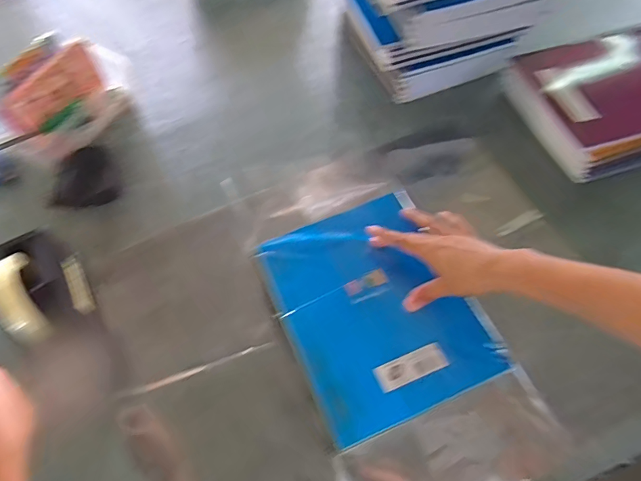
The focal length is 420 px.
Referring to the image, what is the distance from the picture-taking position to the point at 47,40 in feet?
2.053

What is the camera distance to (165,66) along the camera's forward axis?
84.6cm

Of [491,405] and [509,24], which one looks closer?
[491,405]

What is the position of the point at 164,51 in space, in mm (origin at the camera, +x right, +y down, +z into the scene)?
(-321, -388, 849)

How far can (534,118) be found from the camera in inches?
26.00

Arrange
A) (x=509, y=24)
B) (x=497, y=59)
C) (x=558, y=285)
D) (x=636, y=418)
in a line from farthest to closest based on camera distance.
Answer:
(x=497, y=59)
(x=509, y=24)
(x=636, y=418)
(x=558, y=285)

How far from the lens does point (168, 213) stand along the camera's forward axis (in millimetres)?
616

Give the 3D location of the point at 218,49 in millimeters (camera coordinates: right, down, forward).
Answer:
(-210, -389, 852)

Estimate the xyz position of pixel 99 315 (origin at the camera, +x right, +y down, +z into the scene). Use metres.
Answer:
(-0.294, 0.099, 0.544)

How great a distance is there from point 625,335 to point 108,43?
972 millimetres

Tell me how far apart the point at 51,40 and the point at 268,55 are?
405 mm

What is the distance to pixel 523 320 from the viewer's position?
0.543 metres

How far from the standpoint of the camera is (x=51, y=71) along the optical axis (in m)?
0.604

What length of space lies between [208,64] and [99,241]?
0.457 meters

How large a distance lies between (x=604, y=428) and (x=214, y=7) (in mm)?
935

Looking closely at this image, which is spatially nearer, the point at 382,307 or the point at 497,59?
the point at 382,307

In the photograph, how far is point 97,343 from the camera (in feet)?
1.738

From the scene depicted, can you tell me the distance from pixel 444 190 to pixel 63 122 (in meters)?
0.625

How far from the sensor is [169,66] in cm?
84.6

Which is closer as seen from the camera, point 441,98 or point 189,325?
point 189,325

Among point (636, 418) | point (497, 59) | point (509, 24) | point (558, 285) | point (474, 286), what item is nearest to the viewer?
point (558, 285)

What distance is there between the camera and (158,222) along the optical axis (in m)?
0.609

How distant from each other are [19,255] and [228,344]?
10.97 inches
